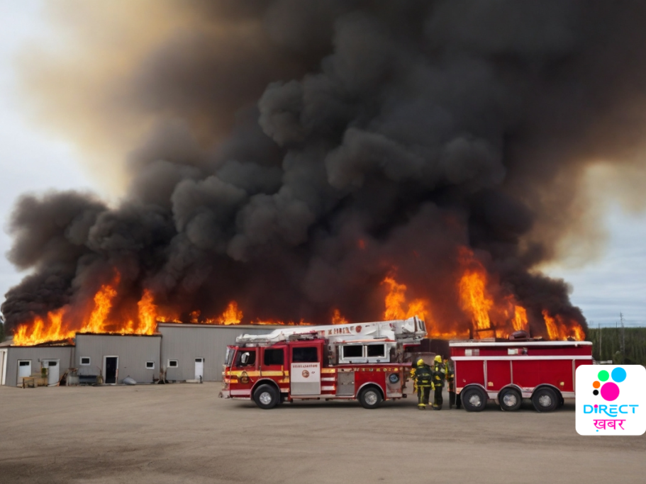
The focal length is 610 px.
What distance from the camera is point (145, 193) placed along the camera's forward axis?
4918 cm

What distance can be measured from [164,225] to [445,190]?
21.5m

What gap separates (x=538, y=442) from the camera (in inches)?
490

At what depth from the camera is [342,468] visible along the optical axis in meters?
9.94

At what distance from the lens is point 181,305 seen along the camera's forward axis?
4713cm

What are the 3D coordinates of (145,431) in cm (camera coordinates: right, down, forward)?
(-419, 448, 1460)

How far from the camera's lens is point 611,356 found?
4954 cm

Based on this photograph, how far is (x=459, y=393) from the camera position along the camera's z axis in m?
18.9

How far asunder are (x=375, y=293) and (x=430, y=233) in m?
5.98

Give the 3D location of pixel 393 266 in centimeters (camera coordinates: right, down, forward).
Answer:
(472, 160, 4081)

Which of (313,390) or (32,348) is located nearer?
(313,390)

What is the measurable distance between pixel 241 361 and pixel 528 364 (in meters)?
9.08

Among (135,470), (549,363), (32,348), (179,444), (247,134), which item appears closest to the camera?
(135,470)

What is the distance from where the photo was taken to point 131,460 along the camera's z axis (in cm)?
1085

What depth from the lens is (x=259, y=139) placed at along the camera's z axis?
5108cm

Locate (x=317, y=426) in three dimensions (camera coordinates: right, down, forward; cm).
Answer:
(-14, 462, 1541)

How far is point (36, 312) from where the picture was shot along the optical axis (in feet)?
137

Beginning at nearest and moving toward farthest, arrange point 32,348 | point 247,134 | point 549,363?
point 549,363
point 32,348
point 247,134

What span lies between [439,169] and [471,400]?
2411cm

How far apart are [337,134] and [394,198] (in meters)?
7.40

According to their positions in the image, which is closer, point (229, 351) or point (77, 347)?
point (229, 351)

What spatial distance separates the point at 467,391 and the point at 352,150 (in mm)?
24671
